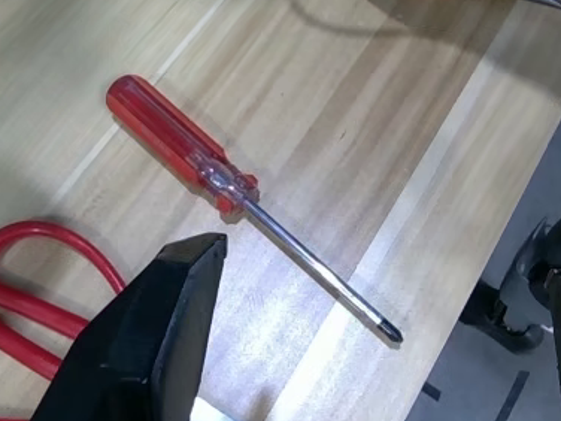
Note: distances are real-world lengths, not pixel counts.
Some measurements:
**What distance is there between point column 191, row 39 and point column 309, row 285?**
~0.148 m

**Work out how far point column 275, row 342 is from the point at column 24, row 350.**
~0.106 m

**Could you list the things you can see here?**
Screwdriver, wooden surface, black gripper part, red tubing or cable, gray floor, dark objects

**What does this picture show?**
It shows a red-handled screwdriver lying on a wooden tabletop, with a black gripper part in the foreground.

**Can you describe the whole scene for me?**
A screwdriver with a translucent red handle and a metal shaft lies on a light wood-grain surface. A black gripper part and some curved red tubing or cable show at the lower left. Past the edge of the surface, a gray floor with some dark objects is visible on the right.

